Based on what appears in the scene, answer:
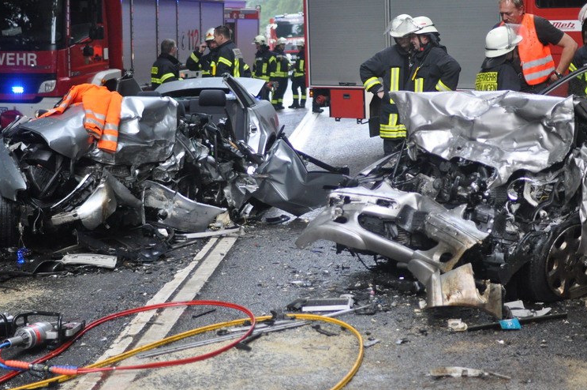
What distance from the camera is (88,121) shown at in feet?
25.5

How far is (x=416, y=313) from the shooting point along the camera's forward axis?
5926mm

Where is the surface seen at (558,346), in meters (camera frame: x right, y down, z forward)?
(1.51, 0.86, 5.21)

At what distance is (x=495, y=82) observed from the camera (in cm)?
873

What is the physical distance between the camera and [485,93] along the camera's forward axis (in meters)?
6.60

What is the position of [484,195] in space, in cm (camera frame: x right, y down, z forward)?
(127, 0, 607)

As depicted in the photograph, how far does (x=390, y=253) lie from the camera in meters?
5.91

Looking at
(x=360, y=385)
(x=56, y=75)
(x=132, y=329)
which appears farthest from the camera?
(x=56, y=75)

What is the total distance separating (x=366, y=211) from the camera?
6.11 m

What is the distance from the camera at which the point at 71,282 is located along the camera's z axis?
23.2 feet

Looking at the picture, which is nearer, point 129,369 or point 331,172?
point 129,369

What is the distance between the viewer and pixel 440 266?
227 inches

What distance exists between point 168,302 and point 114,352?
997 mm

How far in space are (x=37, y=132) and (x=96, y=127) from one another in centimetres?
50

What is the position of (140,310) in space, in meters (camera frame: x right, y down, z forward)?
(-1.02, 0.77, 6.11)

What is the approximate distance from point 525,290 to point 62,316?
9.78ft

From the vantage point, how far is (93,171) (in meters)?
7.77

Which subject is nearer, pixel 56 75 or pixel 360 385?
pixel 360 385

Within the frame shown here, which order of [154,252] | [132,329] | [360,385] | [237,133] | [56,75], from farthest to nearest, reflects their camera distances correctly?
1. [56,75]
2. [237,133]
3. [154,252]
4. [132,329]
5. [360,385]

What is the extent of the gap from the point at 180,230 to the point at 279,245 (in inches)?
40.3

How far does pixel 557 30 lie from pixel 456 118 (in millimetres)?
3771

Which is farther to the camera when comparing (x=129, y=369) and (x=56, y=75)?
(x=56, y=75)

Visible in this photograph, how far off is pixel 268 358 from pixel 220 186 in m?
3.98
